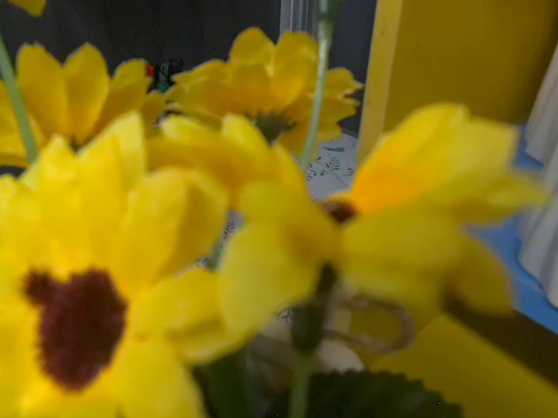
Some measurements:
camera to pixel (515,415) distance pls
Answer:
Looks like 30.0 centimeters.
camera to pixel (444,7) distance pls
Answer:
Looks like 20.5 centimeters.
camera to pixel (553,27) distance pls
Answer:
Looks like 26.6 centimeters.
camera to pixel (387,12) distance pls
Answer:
Looks like 20.0 centimeters.
